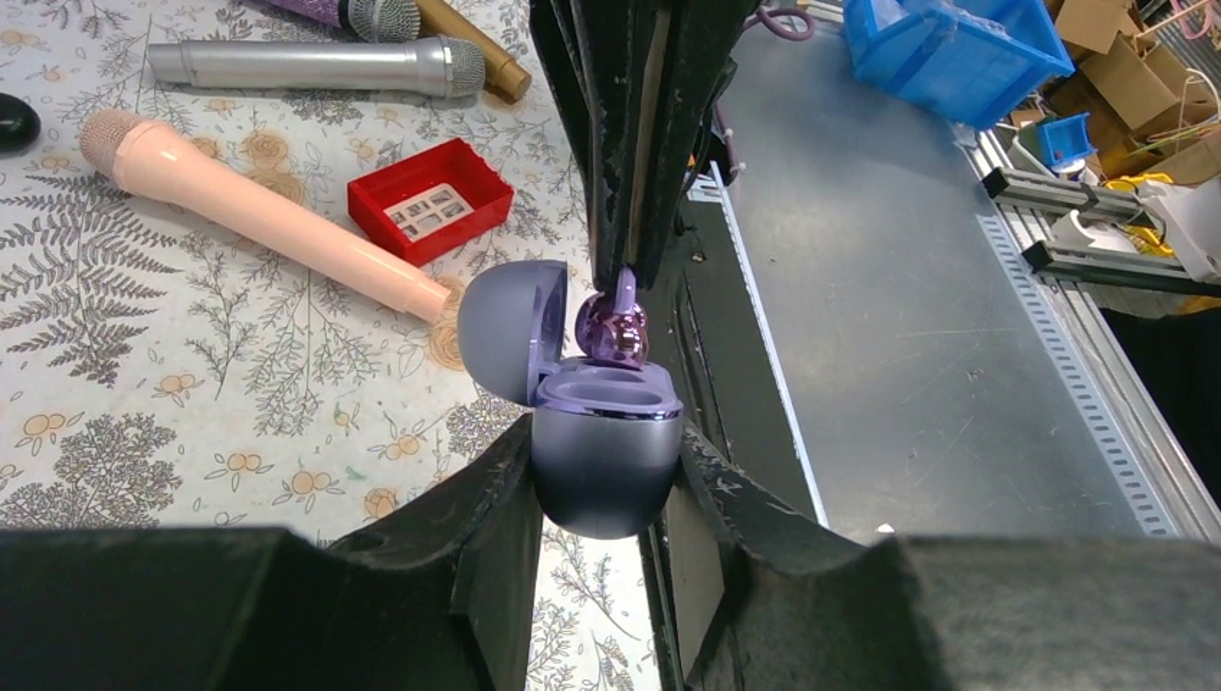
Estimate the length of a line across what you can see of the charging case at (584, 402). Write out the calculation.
Real size ≈ 5.3 cm
Endpoints: (508, 262), (649, 522)
Size in the image = √((649 − 508)² + (522 − 262)²) = 296 px
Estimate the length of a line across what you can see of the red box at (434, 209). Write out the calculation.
Real size ≈ 7.5 cm
Endpoints: (408, 158), (454, 248)
Size in the image = √((454 − 408)² + (248 − 158)²) = 101 px
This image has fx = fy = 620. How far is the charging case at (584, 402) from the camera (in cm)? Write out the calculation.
Distance = focal length × real size / size in the image = 620 × 5.3 / 296 = 11.1 cm
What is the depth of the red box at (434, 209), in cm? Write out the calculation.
Distance = focal length × real size / size in the image = 620 × 7.5 / 101 = 46.0 cm
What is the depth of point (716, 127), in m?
0.625
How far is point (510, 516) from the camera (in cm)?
9.0
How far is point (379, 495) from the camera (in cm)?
35.6
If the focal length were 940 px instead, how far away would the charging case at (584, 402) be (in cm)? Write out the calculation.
Distance = focal length × real size / size in the image = 940 × 5.3 / 296 = 16.8 cm
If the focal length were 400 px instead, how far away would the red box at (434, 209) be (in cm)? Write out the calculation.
Distance = focal length × real size / size in the image = 400 × 7.5 / 101 = 29.7 cm
